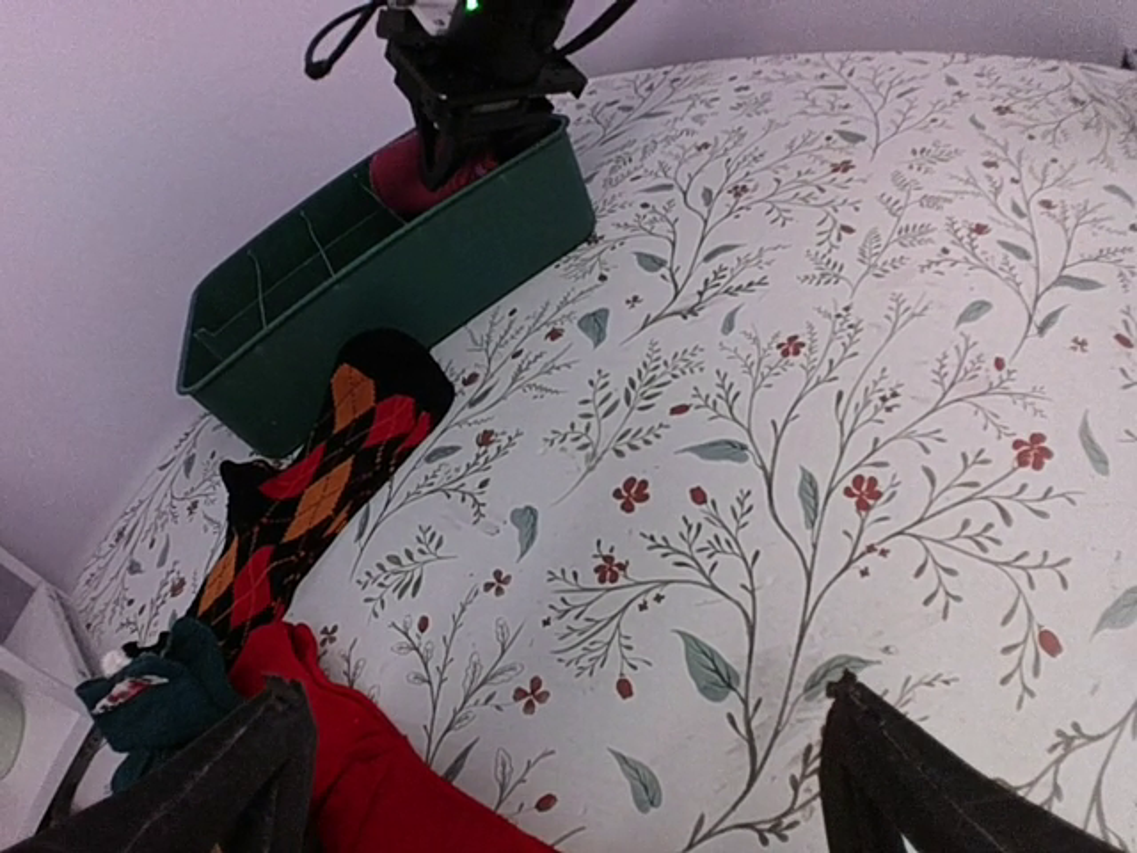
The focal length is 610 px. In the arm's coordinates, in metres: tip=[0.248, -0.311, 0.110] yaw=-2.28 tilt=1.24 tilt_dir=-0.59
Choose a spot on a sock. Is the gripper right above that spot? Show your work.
Sock: at (377, 798)
Spot straight below the gripper: (682, 797)
Offset right in the picture ≈ -0.106 m
Offset up in the picture ≈ 0.002 m
Picture right, in the arm's axes = (cos(yaw), sin(yaw)) = (cos(-2.28), sin(-2.28)) = (-0.651, -0.759)
Picture up, in the arm's axes = (-sin(yaw), cos(yaw)) = (0.759, -0.651)
Move = offset right × picture right + offset up × picture up = -0.106 × (-0.651, -0.759) + 0.002 × (0.759, -0.651) = (0.071, 0.079) m
Target = tip + move = (0.248, -0.311) + (0.071, 0.079) = (0.319, -0.232) m
Length of the move = √(0.071² + 0.079²) = 0.106 m
Lined up (within 0.02 m)? 0.106 ≥ 0.02, so no
